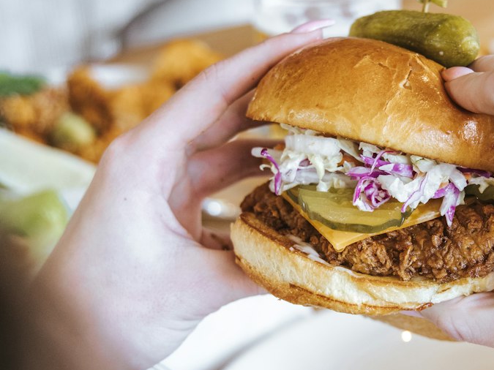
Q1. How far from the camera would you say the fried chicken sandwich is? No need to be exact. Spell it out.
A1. fifty-five centimetres

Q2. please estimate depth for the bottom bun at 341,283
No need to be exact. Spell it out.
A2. fifty-four centimetres

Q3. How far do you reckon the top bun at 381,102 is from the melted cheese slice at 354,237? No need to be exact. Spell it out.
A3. five centimetres

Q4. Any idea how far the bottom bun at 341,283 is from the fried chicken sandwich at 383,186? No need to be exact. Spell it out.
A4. four centimetres

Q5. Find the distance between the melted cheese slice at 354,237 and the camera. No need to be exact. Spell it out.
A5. fifty-four centimetres

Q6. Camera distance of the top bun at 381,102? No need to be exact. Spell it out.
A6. fifty-two centimetres

